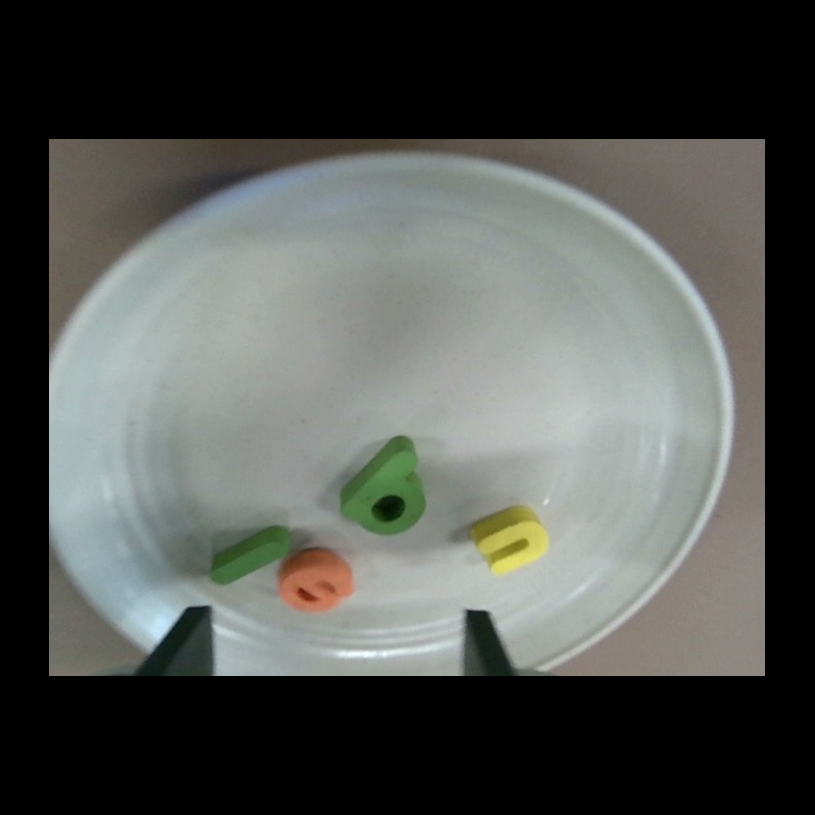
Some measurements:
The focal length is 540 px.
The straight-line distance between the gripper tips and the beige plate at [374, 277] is 10.4 cm.
